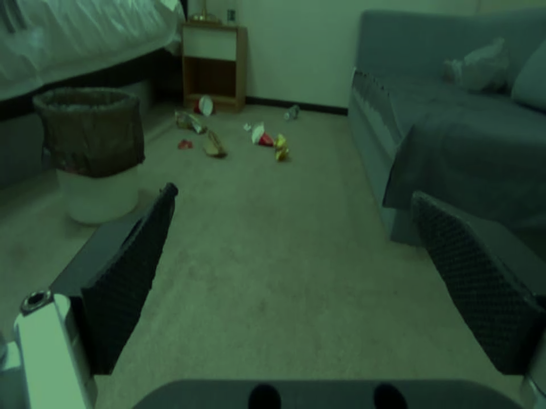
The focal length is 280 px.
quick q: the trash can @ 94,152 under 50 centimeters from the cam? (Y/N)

N

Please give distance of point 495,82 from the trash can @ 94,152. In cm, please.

149.2 centimeters

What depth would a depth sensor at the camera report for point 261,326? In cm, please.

55.9 centimeters

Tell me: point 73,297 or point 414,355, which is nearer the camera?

Point 73,297

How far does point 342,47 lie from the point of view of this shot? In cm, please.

195.4 centimeters

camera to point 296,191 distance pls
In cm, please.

105.1 centimeters

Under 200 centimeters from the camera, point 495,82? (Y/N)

Y

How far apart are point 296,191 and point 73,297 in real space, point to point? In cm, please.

99.3 centimeters

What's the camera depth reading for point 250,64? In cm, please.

206.6 centimeters

